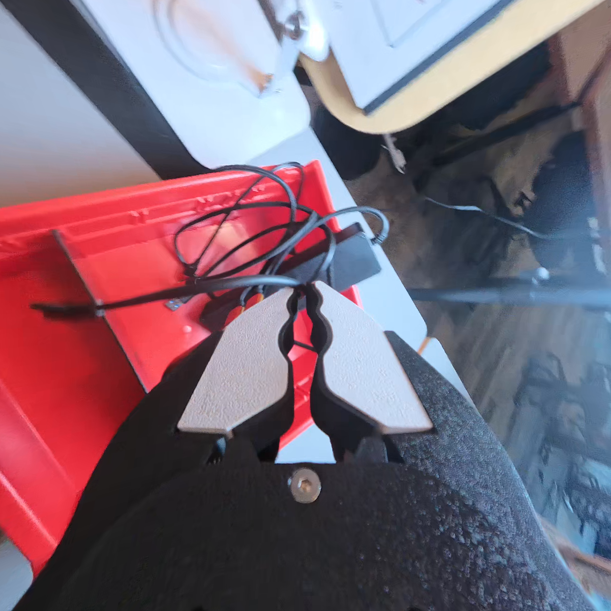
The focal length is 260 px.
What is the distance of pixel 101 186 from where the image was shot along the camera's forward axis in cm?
22.5

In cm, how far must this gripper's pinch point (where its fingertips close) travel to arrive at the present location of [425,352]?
41.1

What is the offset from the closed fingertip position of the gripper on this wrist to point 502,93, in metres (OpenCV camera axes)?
(1.004, -1.070, 1.161)

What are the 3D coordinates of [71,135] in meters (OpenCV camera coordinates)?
(-0.195, -0.141, 0.213)

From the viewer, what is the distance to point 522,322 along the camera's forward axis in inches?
96.29

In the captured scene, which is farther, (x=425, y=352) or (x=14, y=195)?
(x=425, y=352)

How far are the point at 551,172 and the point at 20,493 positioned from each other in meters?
2.289

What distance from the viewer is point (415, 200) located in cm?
154.3

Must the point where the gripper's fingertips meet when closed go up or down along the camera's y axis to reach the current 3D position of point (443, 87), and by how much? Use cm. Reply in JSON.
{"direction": "up", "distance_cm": 11.4}

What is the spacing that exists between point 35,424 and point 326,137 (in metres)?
1.250

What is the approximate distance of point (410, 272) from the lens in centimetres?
154.6

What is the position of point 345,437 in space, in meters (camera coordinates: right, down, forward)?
(0.011, 0.036, 0.071)

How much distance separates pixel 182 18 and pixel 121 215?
0.728 feet

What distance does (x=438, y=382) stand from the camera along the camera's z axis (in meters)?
0.075

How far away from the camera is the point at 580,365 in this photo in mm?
3433

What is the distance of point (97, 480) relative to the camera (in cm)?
5.4

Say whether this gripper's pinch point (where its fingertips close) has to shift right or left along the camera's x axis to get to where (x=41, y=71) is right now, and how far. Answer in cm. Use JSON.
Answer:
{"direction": "left", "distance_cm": 20.8}

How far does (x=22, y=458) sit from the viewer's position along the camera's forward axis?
18.5 cm

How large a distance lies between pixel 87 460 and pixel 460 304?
2094mm

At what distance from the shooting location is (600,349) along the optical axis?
3941mm

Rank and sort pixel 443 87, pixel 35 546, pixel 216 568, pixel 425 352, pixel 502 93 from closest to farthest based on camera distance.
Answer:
1. pixel 216 568
2. pixel 443 87
3. pixel 35 546
4. pixel 425 352
5. pixel 502 93

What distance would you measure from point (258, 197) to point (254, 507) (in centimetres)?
23.9

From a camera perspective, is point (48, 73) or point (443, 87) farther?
point (48, 73)

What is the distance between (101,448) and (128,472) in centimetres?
24.2

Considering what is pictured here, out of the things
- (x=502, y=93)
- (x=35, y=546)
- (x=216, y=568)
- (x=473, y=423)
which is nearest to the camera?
(x=216, y=568)

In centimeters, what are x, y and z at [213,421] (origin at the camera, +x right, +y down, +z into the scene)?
(-2.3, 2.9, 6.5)
